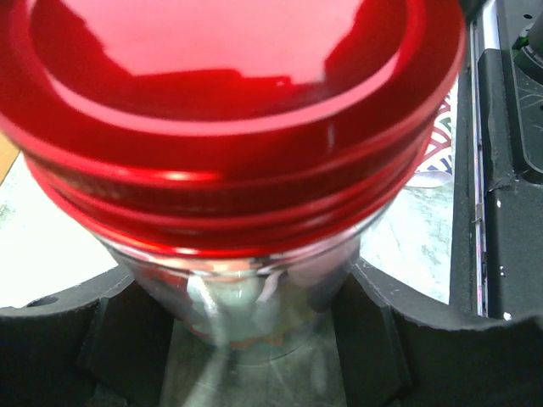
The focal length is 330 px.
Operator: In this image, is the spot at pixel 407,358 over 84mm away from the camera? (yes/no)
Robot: no
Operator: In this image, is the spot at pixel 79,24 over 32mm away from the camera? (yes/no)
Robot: yes
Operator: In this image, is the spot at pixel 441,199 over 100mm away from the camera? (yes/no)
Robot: yes
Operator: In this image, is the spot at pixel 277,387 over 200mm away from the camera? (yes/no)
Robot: no
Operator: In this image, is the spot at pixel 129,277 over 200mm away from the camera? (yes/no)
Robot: no
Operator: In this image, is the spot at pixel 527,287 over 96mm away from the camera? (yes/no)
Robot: yes
